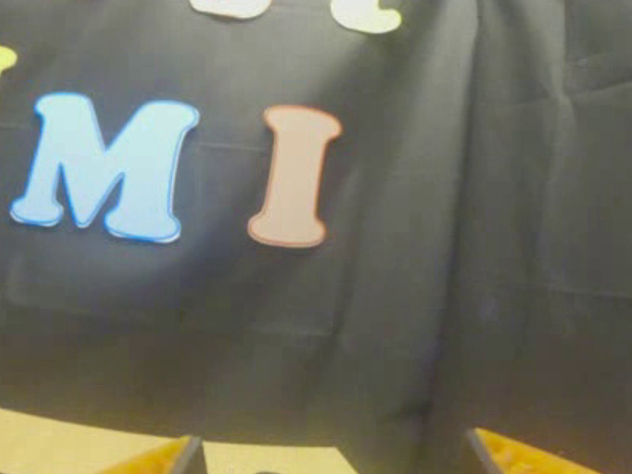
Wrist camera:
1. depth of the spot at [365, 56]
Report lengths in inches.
42.8 in
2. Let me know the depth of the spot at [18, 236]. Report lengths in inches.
36.5 in
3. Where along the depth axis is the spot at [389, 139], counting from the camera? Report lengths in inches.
42.5 in
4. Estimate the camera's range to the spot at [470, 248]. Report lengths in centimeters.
100.4 cm
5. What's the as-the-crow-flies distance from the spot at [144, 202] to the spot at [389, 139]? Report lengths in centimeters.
52.0 cm
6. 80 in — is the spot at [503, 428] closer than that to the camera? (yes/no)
yes
